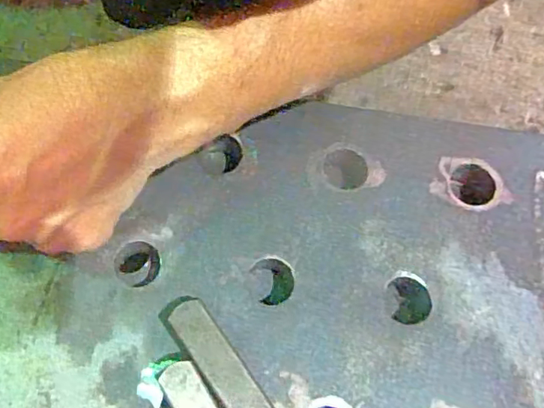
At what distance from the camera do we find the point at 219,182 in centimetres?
29.8

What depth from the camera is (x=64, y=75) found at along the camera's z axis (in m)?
0.207

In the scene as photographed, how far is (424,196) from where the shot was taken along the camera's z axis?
0.313 meters

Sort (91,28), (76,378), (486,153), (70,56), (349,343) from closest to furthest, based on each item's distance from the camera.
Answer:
(70,56) → (76,378) → (349,343) → (486,153) → (91,28)

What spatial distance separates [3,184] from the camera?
0.655 ft

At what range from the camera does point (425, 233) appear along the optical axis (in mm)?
304

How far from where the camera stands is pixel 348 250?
29.5cm

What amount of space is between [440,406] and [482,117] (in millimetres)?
321

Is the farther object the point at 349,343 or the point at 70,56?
the point at 349,343

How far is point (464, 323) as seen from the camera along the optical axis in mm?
289

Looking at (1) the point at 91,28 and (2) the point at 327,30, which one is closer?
(2) the point at 327,30

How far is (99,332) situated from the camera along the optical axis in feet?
0.840

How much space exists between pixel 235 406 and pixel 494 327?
139 mm

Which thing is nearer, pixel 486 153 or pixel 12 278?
pixel 12 278

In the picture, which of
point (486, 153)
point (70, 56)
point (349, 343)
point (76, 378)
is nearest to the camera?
point (70, 56)

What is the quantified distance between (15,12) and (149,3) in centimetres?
23.9

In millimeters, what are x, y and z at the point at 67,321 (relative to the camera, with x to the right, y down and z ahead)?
(-105, 60, 255)

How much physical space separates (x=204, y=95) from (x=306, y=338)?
0.131 meters

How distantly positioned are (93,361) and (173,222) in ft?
0.275

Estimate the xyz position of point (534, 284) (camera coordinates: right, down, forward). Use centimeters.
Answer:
(13.0, 4.3, 30.3)

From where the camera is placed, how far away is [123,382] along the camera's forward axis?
250 millimetres

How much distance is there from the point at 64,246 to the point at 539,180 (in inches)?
10.15

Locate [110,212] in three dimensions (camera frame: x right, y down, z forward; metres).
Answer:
(-0.074, 0.004, 0.235)
